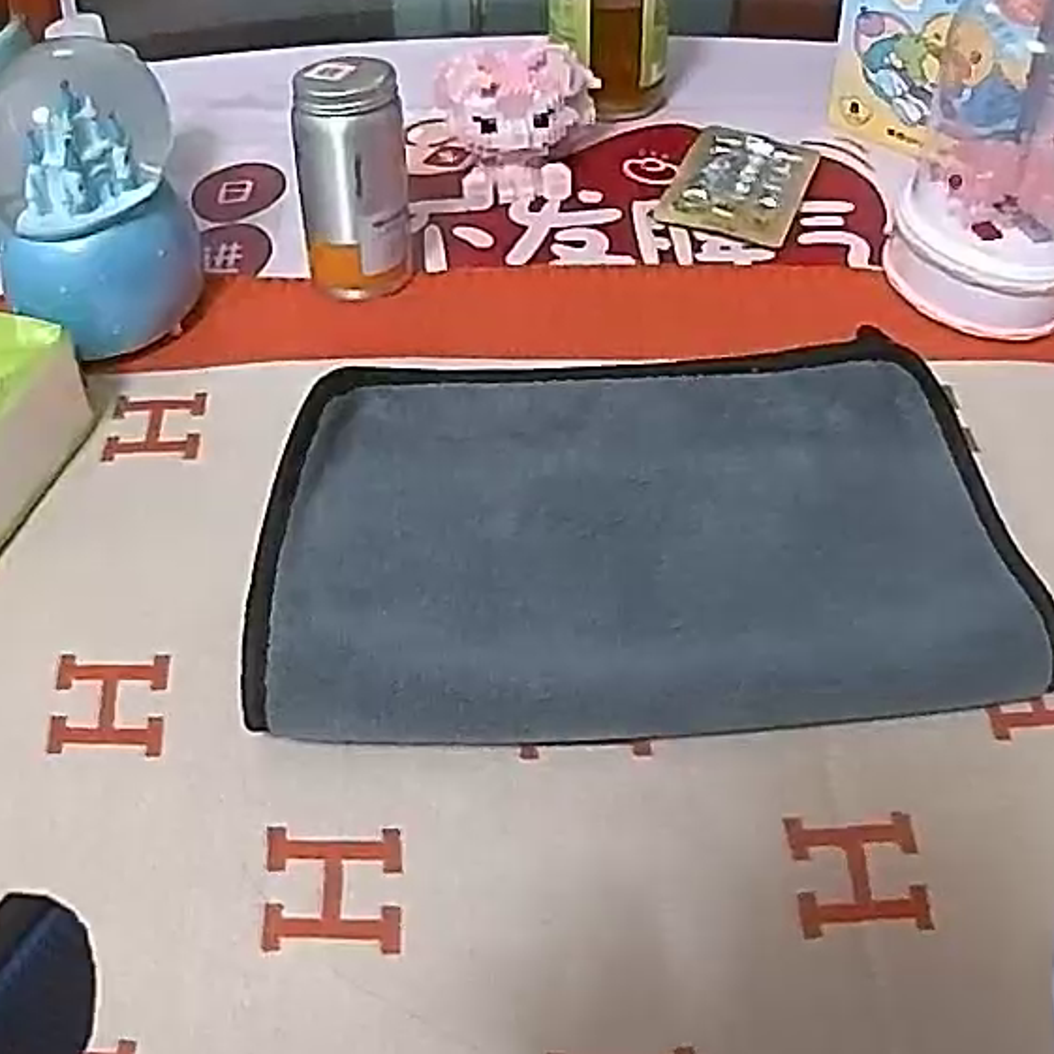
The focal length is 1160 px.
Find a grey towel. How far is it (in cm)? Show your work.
Pixel: (647, 545)
Opposite edges: (253, 573), (1005, 525)
Size in the image = √((1005 - 253)² + (573 - 525)²) = 754 px
Actual size ≈ 29.7 cm
Depth = focal length × actual size / size in the image = 1160 × 29.7 / 754 = 45.7 cm
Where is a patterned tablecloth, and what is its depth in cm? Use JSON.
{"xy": [382, 867], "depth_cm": 36.9}
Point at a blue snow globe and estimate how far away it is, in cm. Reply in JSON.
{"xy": [83, 209], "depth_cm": 48.1}
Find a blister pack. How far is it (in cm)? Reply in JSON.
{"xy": [739, 179], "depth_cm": 62.9}
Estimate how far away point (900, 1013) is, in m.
0.339
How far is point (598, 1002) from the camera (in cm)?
34.2
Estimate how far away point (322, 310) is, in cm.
55.2
